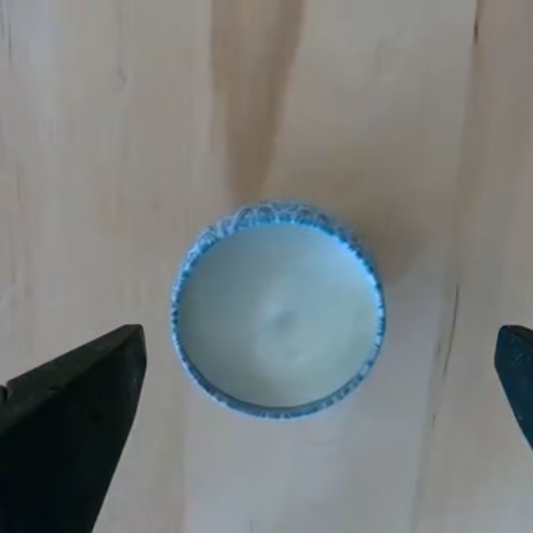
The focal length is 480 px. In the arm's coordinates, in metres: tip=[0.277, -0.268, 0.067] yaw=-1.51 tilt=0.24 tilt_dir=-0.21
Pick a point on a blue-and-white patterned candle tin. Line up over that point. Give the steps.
Blue-and-white patterned candle tin: at (279, 308)
Spot straight below the gripper: (306, 326)
Error right in the image ≈ -0.008 m
Error up in the image ≈ 0.005 m
Image right, in the arm's axes = (cos(yaw), sin(yaw)) = (cos(-1.51), sin(-1.51)) = (0.061, -0.998)
Image up, in the arm's axes = (-sin(yaw), cos(yaw)) = (0.998, 0.061)
Move = error right · image right + error up · image up = -0.008 · (0.061, -0.998) + 0.005 · (0.998, 0.061) = (0.005, 0.008) m
New position = tip + move = (0.277, -0.268) + (0.005, 0.008) = (0.282, -0.260) m
Distance to move = √(0.005² + 0.008²) = 0.009 m
Lined up to begin with (within 0.02 m)? 0.009 < 0.02, so yes
